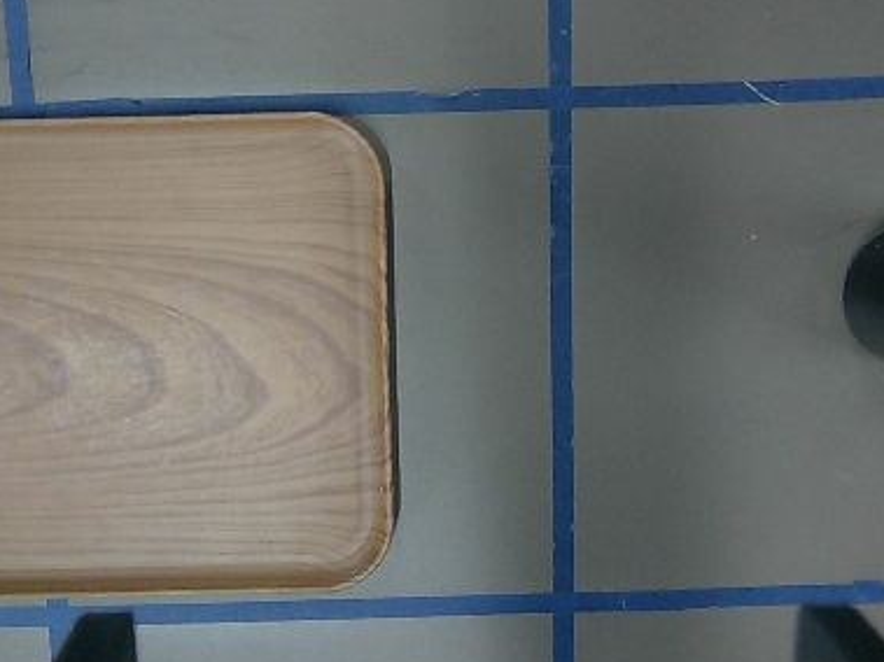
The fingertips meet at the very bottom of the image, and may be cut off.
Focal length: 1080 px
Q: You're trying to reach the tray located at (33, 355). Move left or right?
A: Horizontally, the tray located at (33, 355) is offset from the gripper to the left.
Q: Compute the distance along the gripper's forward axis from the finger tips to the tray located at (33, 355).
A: The gripper's remaining advance to be level with the tray located at (33, 355) is 34.2 cm.
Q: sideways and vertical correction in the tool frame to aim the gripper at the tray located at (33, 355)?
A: The sideways and vertical offset from the gripper's axis to the tray located at (33, 355) is 17.4 cm to the left and 3.1 cm down.
